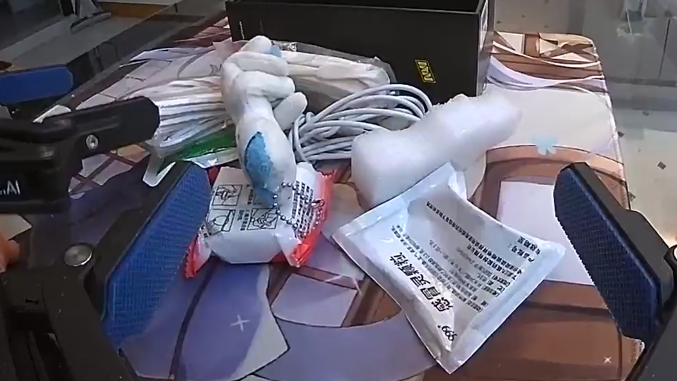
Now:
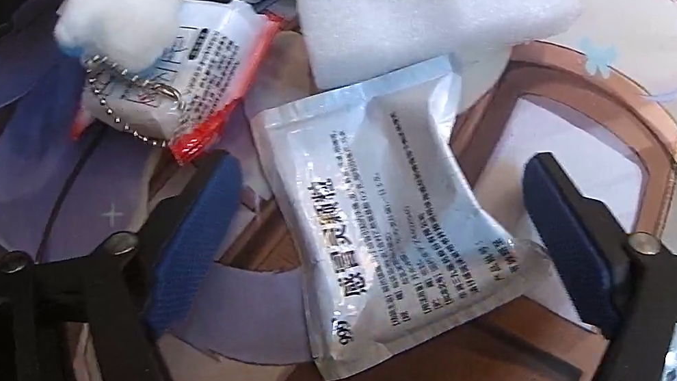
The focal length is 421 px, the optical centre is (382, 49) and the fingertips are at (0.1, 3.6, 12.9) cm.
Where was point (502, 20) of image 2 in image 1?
[476, 129]
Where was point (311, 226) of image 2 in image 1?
[401, 278]
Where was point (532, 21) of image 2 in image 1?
[494, 126]
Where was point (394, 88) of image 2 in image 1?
[421, 192]
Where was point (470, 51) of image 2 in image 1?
[462, 158]
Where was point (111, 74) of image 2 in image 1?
[227, 215]
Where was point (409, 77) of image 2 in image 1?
[429, 183]
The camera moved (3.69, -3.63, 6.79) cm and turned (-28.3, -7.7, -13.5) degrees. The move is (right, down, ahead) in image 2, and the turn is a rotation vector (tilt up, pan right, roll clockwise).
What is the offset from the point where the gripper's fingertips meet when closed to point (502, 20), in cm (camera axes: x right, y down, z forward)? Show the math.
Match in image 1: (476, 129)
Lens distortion: too large to triangulate
Depth ≈ 12.0 cm
Right of the camera = (x - centre x) · depth / focal length = (502 - 382) · 12.0 / 421 = 3.4 cm
Down from the camera = (y - centre y) · depth / focal length = (20 - 49) · 12.0 / 421 = -0.8 cm
From the fingertips = (right, down, depth) - fingertips = (3.4, -0.8, 12.0) - (0.1, 3.6, 12.9) = (3.3, -4.4, -0.9) cm
If I closed now, would that point be between the fingertips? no
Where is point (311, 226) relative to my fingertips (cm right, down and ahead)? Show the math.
Match in image 1: (401, 278)
Lens distortion: too large to triangulate
Depth ≈ 10.8 cm
Right of the camera ≈ -2.0 cm
Down from the camera ≈ 4.9 cm
From the fingertips = (right, down, depth) - fingertips = (-2.0, 4.9, 10.8) - (0.1, 3.6, 12.9) = (-2.1, 1.3, -2.1) cm
If I closed now, would that point be between the fingertips? maybe
